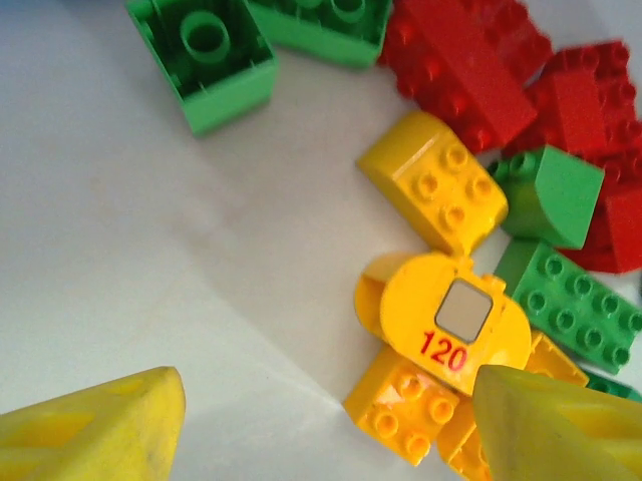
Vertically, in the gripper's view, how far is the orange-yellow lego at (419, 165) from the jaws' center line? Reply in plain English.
Should be 33 millimetres up.

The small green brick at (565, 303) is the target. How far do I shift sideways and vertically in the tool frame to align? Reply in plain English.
You'd move 99 millimetres to the right and 22 millimetres down.

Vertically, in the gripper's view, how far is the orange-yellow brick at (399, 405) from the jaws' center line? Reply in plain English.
Should be 48 millimetres down.

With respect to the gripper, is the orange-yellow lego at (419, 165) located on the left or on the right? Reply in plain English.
Right, that's it.

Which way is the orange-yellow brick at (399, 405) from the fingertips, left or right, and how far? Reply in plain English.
My estimate is 28 millimetres to the right.

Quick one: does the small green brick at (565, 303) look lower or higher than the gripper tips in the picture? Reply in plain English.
The small green brick at (565, 303) is higher in the picture.

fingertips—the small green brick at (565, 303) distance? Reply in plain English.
122 millimetres in a straight line.

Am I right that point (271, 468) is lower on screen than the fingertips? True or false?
True.

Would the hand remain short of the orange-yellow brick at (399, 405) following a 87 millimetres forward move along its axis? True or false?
False

